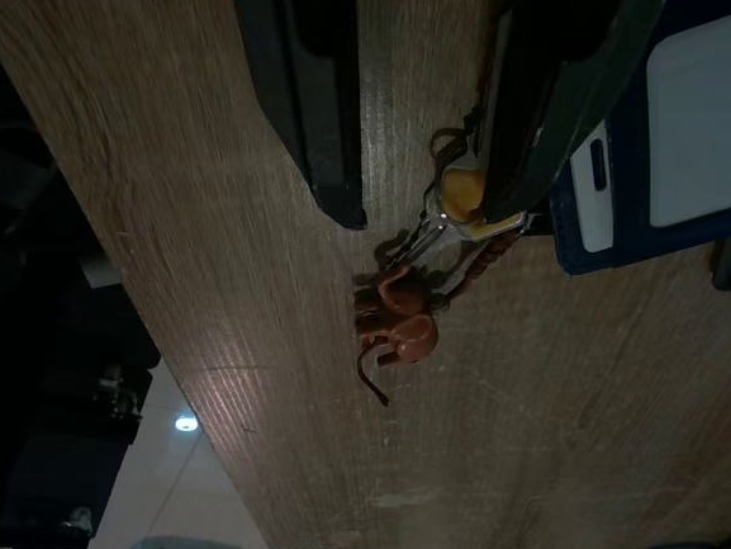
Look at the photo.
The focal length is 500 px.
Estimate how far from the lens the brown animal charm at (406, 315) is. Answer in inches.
It's 6.1 in away.
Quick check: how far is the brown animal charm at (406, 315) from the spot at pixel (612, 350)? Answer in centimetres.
It comes to 9.2 cm.
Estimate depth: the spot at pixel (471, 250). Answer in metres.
Looks like 0.149 m.
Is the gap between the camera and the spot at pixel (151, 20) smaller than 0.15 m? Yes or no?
yes
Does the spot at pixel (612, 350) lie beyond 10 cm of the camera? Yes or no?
yes
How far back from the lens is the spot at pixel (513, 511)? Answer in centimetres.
It's roughly 30.6 cm from the lens.
